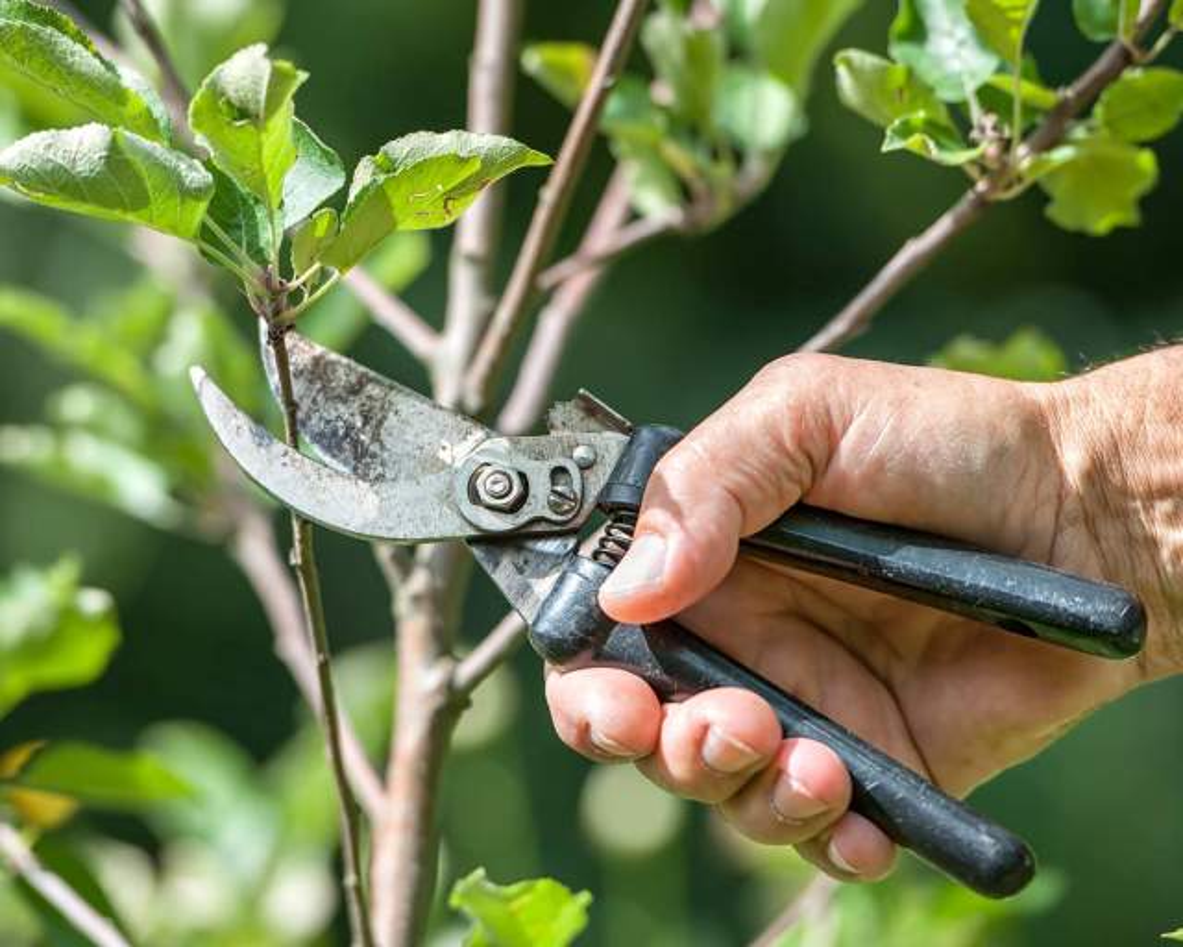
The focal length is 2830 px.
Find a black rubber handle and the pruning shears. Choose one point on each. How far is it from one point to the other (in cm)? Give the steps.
Black rubber handle: pixel (864, 762), depth ≈ 59.1 cm
Pruning shears: pixel (555, 578), depth ≈ 62.1 cm
Difference across the image ≈ 7.5 cm
Depth difference = 62.1 − 59.1 = 3.0 cm
Total distance = √(difference across the image² + depth difference²) = √(7.5² + 3.0²) = 8.1 cm
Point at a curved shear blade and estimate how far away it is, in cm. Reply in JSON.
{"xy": [337, 487], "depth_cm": 59.8}
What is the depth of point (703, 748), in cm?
59.6
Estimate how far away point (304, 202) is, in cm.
55.0
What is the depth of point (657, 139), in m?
0.740
